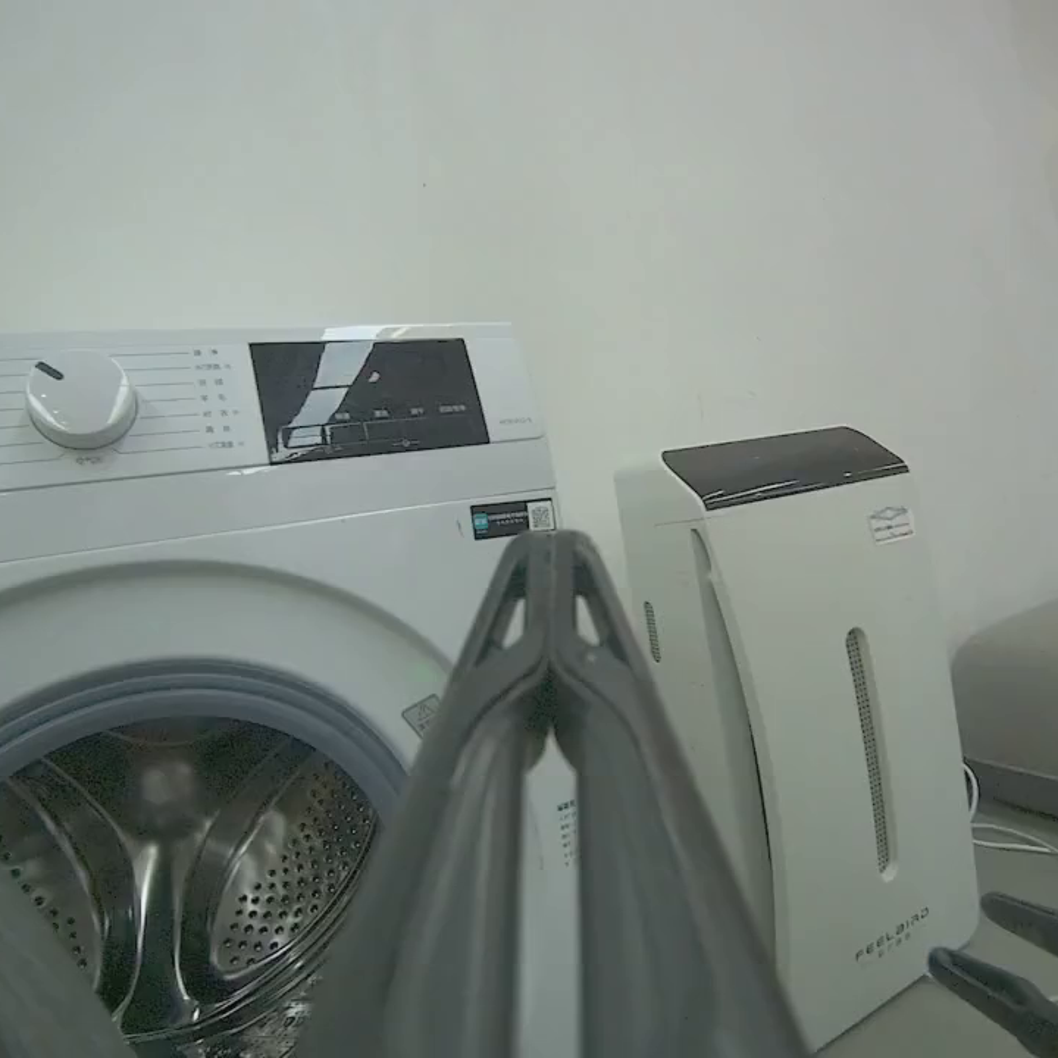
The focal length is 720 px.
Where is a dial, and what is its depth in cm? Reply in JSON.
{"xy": [81, 398], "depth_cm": 40.8}
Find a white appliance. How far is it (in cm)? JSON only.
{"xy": [804, 706], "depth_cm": 83.9}
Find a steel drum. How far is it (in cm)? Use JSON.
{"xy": [188, 882], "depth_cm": 74.7}
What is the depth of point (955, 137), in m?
1.451
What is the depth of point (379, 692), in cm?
48.2
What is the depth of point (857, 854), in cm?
87.2
